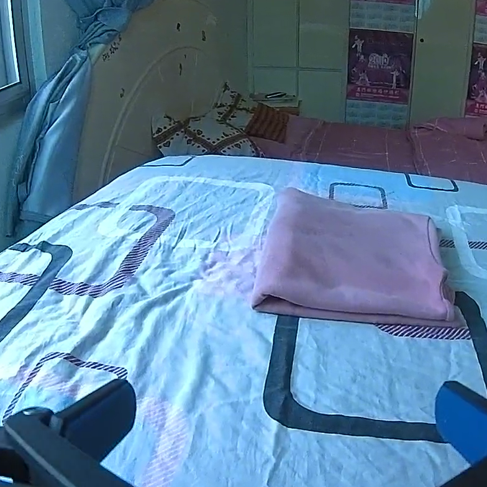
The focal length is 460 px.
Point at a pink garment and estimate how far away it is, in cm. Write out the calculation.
Pixel: (351, 256)
Endpoints: (261, 247), (447, 274)
Apparent size = √((447 − 261)² + (274 − 247)²) = 188 px
Physical size ≈ 20.8 cm
Distance = focal length × physical size ÷ apparent size = 460 × 20.8 ÷ 188 = 50.9 cm
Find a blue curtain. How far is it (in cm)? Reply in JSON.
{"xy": [82, 41], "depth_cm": 103.2}
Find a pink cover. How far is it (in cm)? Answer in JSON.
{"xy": [455, 153], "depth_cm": 178.5}
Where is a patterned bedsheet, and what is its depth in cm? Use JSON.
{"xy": [187, 362], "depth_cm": 42.7}
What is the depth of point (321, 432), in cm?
35.5
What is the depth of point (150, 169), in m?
0.914
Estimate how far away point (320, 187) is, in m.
0.885
